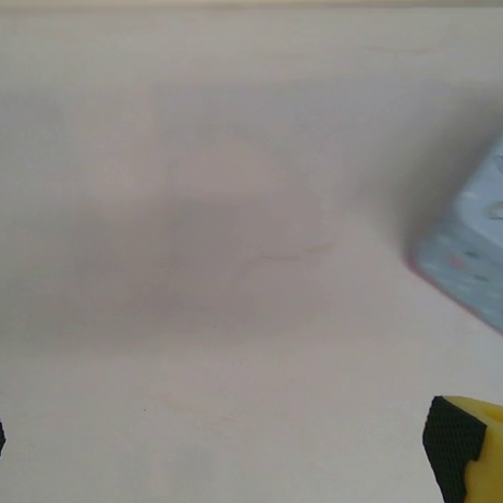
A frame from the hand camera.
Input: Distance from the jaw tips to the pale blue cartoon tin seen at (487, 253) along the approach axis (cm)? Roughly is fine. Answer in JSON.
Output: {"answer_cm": 16}
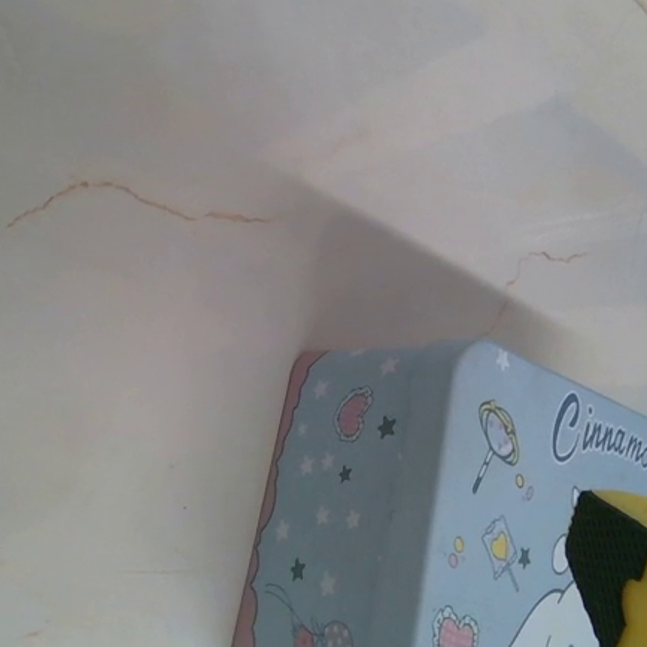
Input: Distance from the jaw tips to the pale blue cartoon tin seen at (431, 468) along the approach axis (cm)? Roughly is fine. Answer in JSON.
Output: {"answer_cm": 5}
